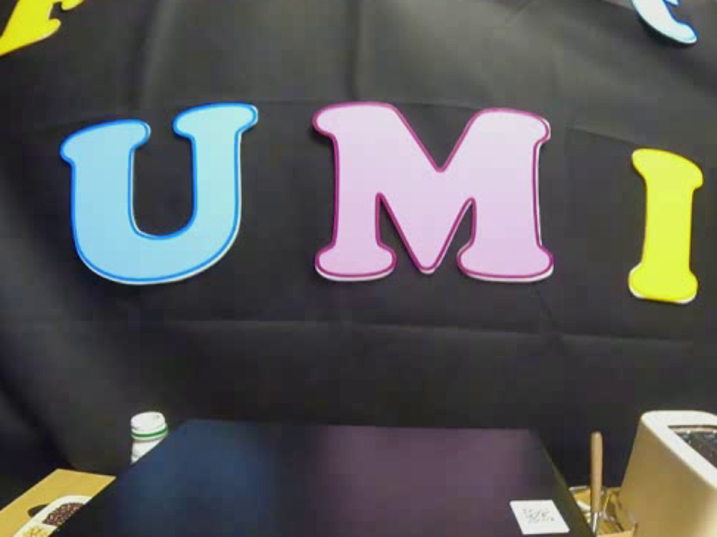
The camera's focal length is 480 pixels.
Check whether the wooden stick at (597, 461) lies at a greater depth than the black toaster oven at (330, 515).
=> yep
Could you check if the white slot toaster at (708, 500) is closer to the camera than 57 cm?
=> yep
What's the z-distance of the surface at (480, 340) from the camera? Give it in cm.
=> roughly 71.1 cm
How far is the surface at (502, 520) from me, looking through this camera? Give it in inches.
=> roughly 8.6 in
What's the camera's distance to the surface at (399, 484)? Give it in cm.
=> roughly 26.7 cm
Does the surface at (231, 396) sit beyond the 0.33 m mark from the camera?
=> yep
